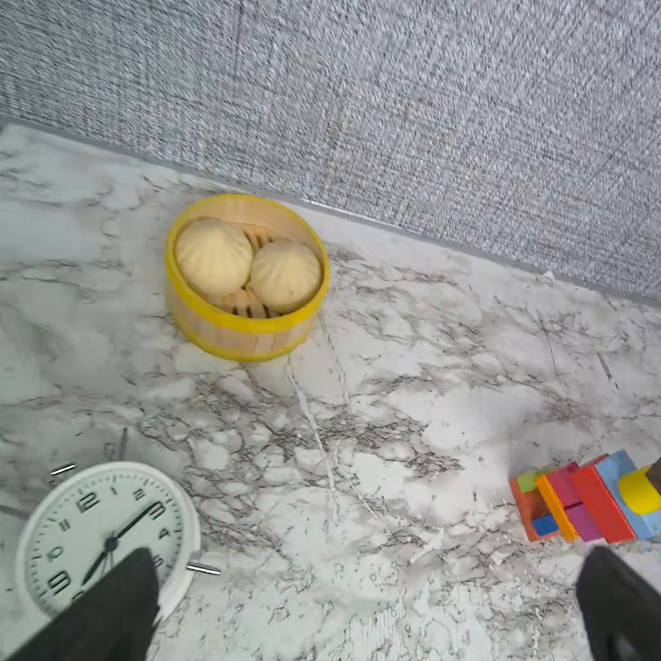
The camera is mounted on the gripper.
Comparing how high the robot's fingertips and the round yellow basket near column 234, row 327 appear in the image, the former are lower.
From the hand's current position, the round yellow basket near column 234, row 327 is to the left.
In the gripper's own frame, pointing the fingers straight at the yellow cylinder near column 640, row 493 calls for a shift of 8.5 in to the right and 6.6 in down.
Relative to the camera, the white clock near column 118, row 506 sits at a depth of 11.9 in.
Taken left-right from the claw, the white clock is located 6.7 in to the left.
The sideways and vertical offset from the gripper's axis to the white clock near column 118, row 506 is 6.7 in to the left and 6.0 in down.
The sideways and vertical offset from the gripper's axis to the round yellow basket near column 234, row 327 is 4.5 in to the left and 3.5 in down.
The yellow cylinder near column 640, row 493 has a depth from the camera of 13.1 in.
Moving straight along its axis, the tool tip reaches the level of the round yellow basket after 11.5 in.
